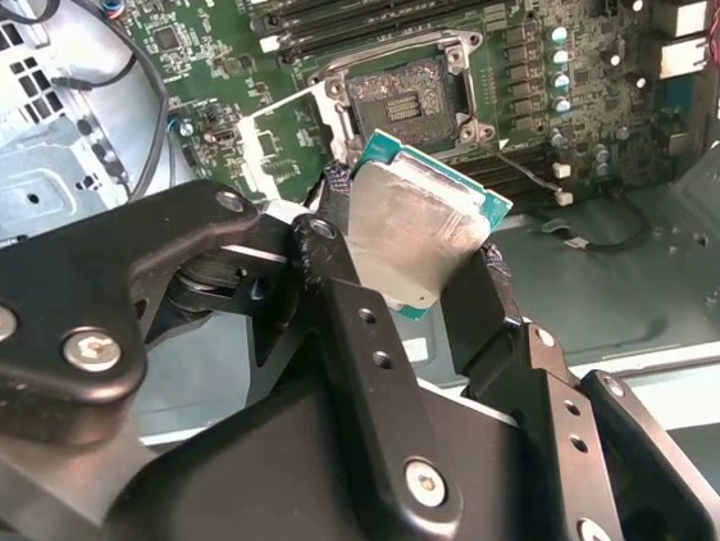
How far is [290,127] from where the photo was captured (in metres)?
0.316

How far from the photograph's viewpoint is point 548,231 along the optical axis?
1.060 ft

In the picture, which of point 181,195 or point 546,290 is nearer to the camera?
point 181,195

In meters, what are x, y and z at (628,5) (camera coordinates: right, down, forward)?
(0.142, -0.140, 0.260)

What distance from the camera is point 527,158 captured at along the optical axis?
319 millimetres

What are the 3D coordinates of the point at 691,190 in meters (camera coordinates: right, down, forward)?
(0.177, -0.043, 0.265)

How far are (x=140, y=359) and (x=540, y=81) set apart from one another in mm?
290

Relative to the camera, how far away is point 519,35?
274mm

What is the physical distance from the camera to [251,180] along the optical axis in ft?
0.918

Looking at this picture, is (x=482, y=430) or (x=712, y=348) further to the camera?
(x=712, y=348)

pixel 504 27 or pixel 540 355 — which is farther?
pixel 504 27

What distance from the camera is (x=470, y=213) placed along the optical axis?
14.1 centimetres

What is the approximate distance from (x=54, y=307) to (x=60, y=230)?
1.7 cm

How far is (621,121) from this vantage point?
0.999ft

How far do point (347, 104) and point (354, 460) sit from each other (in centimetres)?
26.7

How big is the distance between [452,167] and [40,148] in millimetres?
227

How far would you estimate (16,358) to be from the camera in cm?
5.6
